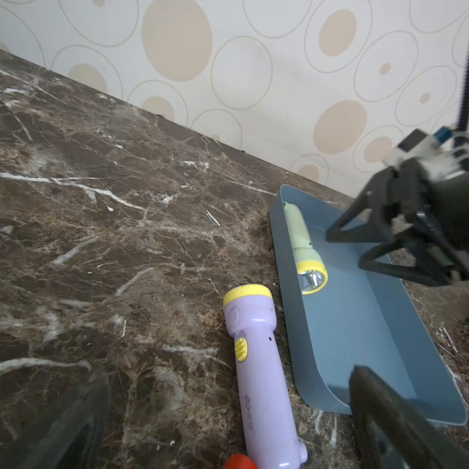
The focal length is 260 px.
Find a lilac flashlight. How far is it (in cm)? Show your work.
Pixel: (256, 365)
Opposite edges: (238, 384), (284, 373)
Apparent size = sqrt((284 - 238)^2 + (384 - 373)^2) = 47 px
Real size: about 3.6 cm
Depth = focal length * real size / apparent size = 260 * 3.6 / 47 = 19.9 cm
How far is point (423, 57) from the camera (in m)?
0.445
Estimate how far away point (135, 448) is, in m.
0.163
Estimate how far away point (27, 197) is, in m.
0.234
